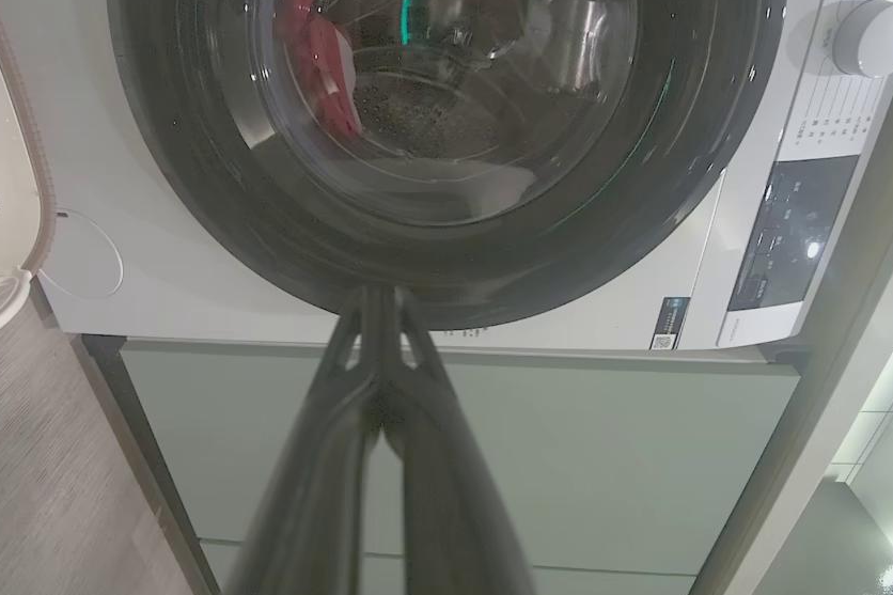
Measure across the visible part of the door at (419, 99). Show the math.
Actual size: about 50.8 cm
Endpoints: (129, 99), (760, 99)
Apparent size = 760 - 129 = 631 px
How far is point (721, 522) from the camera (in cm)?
71.6
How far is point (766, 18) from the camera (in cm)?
36.9
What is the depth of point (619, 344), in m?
0.565
